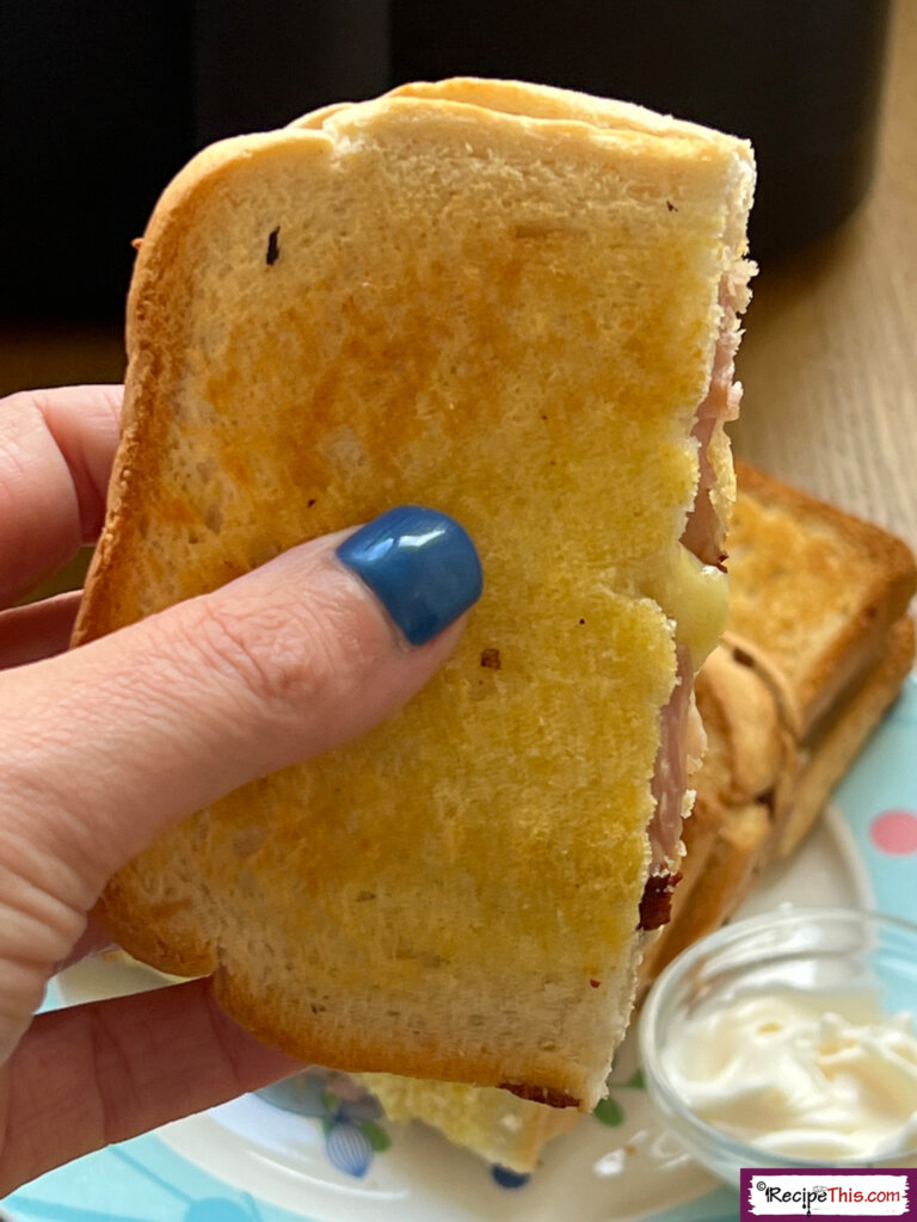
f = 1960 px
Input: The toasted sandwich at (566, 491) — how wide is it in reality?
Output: The width of the toasted sandwich at (566, 491) is 6.8 cm.
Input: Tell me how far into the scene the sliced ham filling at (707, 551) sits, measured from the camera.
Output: The estimated depth of the sliced ham filling at (707, 551) from the camera is 22.8 cm.
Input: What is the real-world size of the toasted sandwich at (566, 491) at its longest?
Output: At full length, the toasted sandwich at (566, 491) measures close to 11.1 cm.
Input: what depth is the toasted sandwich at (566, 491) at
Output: The range from the camera to the toasted sandwich at (566, 491) is 21.6 cm.
